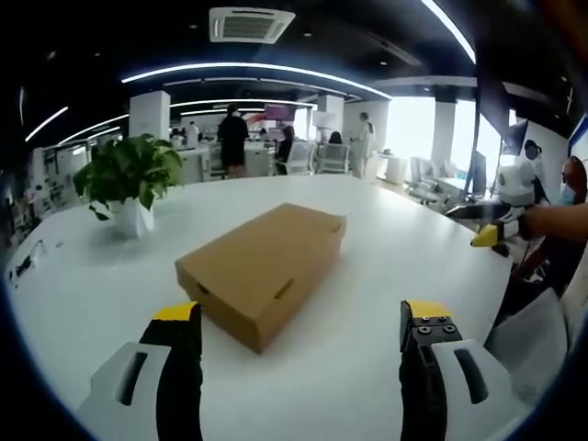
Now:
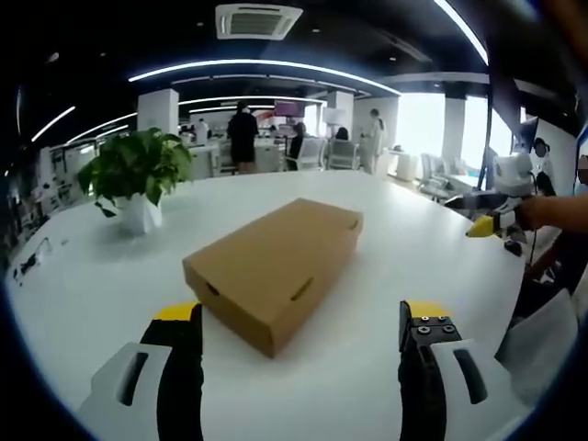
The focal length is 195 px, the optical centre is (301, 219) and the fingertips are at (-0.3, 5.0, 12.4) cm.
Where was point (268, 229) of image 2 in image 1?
[255, 233]
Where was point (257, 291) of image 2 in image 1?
[243, 290]
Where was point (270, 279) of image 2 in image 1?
[256, 280]
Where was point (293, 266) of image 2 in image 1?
[277, 268]
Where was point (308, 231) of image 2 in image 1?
[292, 234]
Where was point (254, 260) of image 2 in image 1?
[242, 262]
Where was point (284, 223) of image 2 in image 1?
[270, 227]
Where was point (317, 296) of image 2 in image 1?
[301, 296]
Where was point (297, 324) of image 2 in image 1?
[282, 322]
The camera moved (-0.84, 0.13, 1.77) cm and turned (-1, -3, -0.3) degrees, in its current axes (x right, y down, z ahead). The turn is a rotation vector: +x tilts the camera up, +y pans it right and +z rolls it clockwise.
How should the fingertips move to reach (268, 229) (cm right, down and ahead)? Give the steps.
Match in image 1: (255, 233)
Lens distortion: small
Corrected for the turn = (255, 233) rotated by (1, 3, 0.3) degrees = (266, 229)
Parallax in x = 266 - 268 = -2 px, too small to triangulate
Estimated depth ≈ 31.1 cm
Right of the camera = (x - centre x) × depth / focal length = (268 - 301) × 31.1 / 195 = -5.3 cm
Down from the camera = (y - centre y) × depth / focal length = (229 - 219) × 31.1 / 195 = 1.6 cm
Offset = (right, down, depth) - fingertips = (-5.3, 1.6, 31.1) - (-0.3, 5.0, 12.4) = (-5.0, -3.4, 18.7) cm
Would closing now pinch that exact spot? no
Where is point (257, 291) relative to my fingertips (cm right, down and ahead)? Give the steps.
Match in image 1: (243, 290)
Lens distortion: small
Corrected for the turn = (243, 290) rotated by (1, 3, 0.3) degrees = (254, 285)
Parallax in y = 285 - 291 = -6 px, too small to triangulate
Estimated depth ≈ 19.0 cm
Right of the camera ≈ -4.6 cm
Down from the camera ≈ 7.6 cm
Offset = (right, down, depth) - fingertips = (-4.6, 7.6, 19.0) - (-0.3, 5.0, 12.4) = (-4.3, 2.6, 6.6) cm
Would closing now pinch that exact spot? no
